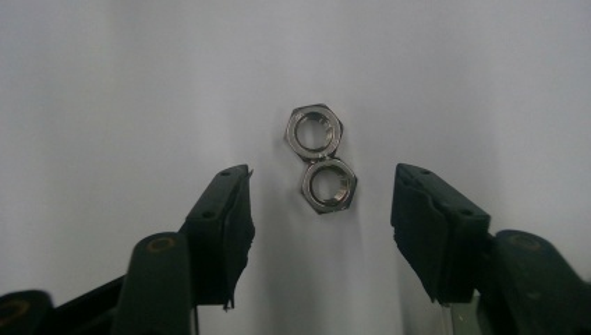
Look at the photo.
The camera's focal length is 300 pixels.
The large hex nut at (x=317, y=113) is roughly 0.8 inches across.
